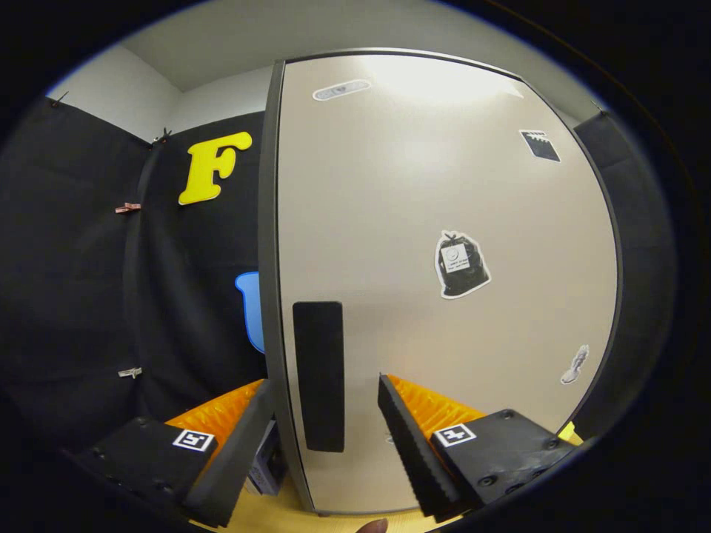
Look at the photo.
What's the camera depth reading for pixel [146, 284] in cm? Just the number.
Answer:
51.9
What's the distance between pixel [138, 151] and pixel [223, 241] in cm? Just the number.
Answer:
66.1
Distance of pixel [138, 151] from the lens in cm? Just the number.
Answer:
53.2
